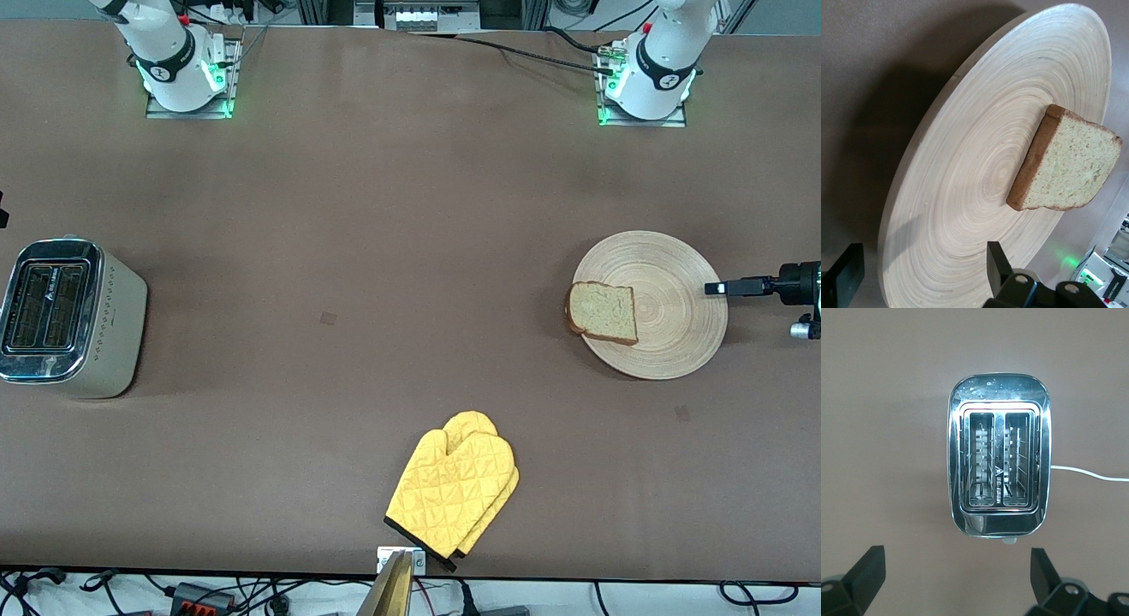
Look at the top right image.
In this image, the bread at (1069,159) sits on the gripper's right.
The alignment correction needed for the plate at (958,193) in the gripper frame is 2 cm to the right and 3 cm up.
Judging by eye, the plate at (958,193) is 21 cm from the camera.
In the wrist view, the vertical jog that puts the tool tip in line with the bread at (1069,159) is 5 cm up.
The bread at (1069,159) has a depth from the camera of 27 cm.
